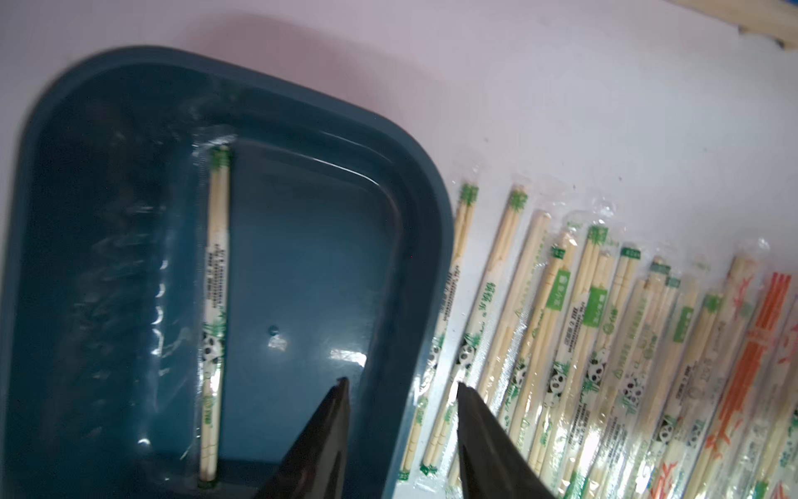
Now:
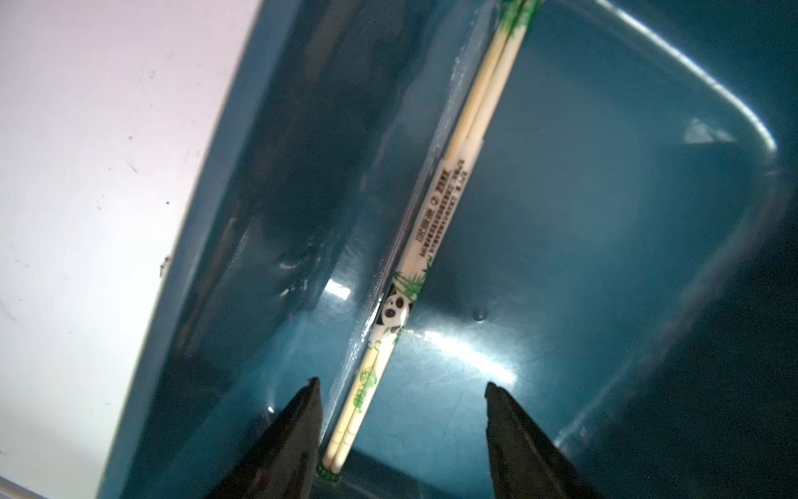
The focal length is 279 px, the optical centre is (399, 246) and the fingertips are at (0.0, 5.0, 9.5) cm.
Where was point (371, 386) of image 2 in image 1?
[213, 406]
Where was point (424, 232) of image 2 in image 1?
[210, 292]
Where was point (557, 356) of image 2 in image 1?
[333, 345]
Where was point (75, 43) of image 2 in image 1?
out of view
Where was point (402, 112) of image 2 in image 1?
[170, 227]
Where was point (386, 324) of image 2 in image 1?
[207, 359]
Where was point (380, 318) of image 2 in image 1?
[203, 356]
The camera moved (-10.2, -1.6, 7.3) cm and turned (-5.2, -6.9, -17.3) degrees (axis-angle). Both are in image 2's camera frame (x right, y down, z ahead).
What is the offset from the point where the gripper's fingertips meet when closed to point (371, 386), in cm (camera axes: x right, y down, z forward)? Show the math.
In image 1: (213, 406)
Lens distortion: small
Without the rotation = (213, 406) rotated by (5.2, 6.9, 17.3) degrees = (233, 314)
Parallax in x = 233 − 371 = -138 px
Pixels from centre = 233 − 399 = -166 px
Depth = (focal length × move right − pixels from centre × move ahead) / parallax = (279 × (-10.2) − (-166) × 7.3) / (-138) = (-2845.8 − (-1211.8)) / (-138) = -1634 / (-138) = 11.8 cm
Right of the camera ≈ -1.2 cm
Down from the camera ≈ 5.6 cm
From the fingertips = (right, down, depth) − fingertips = (-1.2, 5.6, 11.8) − (0.0, 5.0, 9.5) = (-1.2, 0.6, 2.3) cm
Between the fingers? no
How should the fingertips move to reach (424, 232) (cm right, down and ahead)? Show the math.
In image 1: (210, 292)
Lens distortion: small
Without the rotation = (210, 292) rotated by (5.2, 6.9, 17.3) degrees = (254, 215)
Parallax in x = 254 − 424 = -170 px
Pixels from centre = 254 − 399 = -145 px
Depth = (focal length × move right − pixels from centre × move ahead) / parallax = (279 × (-10.2) − (-145) × 7.3) / (-170) = (-2845.8 − (-1058.5)) / (-170) = -1787.3 / (-170) = 10.5 cm
Right of the camera = (x − centre x) × depth / focal length = (424 − 399) × 10.5 / 279 = 0.9 cm
Down from the camera = (y − centre y) × depth / focal length = (232 − 246) × 10.5 / 279 = -0.5 cm
From the fingertips = (right, down, depth) − fingertips = (0.9, -0.5, 10.5) − (0.0, 5.0, 9.5) = (0.9, -5.5, 1.0) cm
Between the fingers? no
